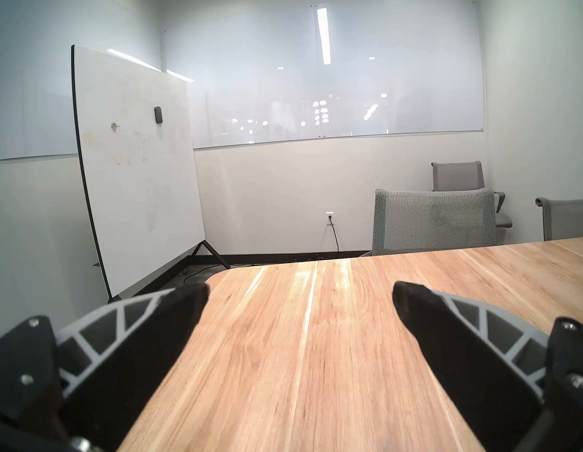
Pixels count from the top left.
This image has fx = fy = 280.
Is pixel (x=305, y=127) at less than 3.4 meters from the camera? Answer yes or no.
yes

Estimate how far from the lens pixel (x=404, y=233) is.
Estimated at 1.06 meters.

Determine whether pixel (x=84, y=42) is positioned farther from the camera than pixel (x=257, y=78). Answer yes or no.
no

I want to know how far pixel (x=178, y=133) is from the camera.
Close to 2.28 meters.

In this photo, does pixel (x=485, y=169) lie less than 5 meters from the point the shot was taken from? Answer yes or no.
yes

